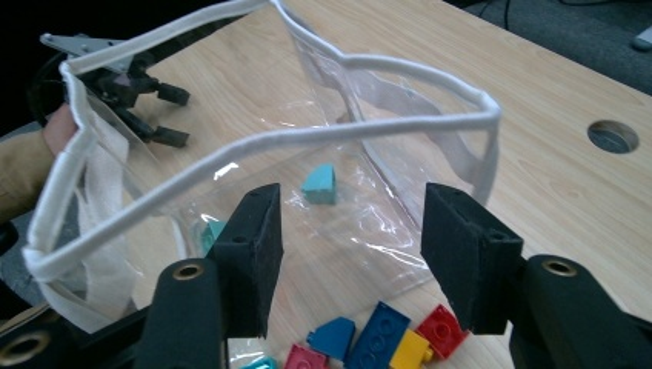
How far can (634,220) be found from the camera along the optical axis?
0.32 m

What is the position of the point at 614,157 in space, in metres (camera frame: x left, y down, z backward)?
(-0.312, -0.029, -0.358)

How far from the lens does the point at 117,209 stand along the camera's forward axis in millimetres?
251

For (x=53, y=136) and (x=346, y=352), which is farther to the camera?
(x=53, y=136)

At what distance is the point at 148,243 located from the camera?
1.216ft

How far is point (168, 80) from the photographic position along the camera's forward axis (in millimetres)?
520

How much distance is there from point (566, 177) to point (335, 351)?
0.30 meters

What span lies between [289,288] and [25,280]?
4.014 feet

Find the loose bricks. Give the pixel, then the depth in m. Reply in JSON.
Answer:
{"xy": [377, 339], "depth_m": 0.285}

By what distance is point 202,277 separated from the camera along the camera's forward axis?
0.06 meters

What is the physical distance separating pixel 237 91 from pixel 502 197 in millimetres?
373

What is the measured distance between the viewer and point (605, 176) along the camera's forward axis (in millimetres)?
348

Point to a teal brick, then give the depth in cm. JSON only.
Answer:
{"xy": [320, 185], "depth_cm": 34.8}

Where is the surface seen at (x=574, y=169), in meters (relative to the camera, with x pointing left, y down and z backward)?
(-0.267, -0.016, -0.356)

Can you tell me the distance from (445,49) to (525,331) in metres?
0.49

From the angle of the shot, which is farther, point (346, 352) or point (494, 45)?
point (494, 45)

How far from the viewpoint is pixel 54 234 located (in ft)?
0.50

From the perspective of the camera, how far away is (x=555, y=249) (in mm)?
315

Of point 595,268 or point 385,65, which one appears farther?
point 595,268
